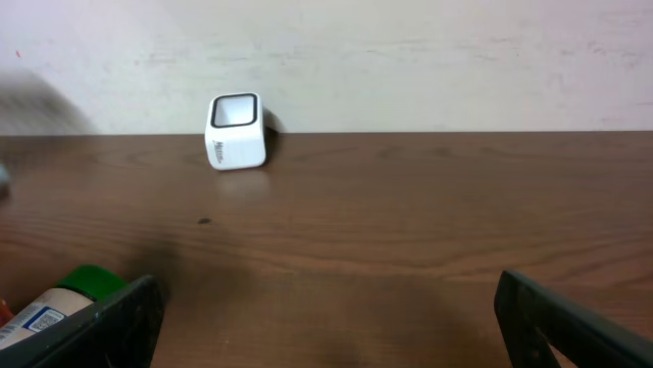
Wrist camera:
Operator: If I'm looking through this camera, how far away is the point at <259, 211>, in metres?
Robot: About 0.421 m.
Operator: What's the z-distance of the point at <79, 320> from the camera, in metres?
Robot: 0.069 m from the camera.
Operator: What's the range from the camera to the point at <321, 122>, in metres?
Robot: The camera is 0.611 m from the point at <321, 122>.
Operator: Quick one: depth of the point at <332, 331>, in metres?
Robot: Around 0.268 m.
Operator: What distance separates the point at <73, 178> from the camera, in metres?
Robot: It's roughly 0.531 m from the lens.
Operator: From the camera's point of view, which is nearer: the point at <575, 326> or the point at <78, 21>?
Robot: The closer one is the point at <575, 326>.
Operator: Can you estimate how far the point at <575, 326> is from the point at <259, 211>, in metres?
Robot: About 0.380 m, straight-line.
